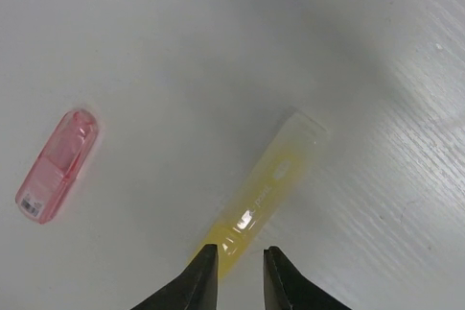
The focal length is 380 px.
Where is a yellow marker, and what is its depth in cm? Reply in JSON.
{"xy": [267, 187], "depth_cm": 20.2}
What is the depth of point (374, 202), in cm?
20.1
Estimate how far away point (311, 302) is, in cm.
8.7
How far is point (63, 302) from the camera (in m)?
0.28
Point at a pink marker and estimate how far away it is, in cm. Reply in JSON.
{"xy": [58, 165], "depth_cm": 23.4}
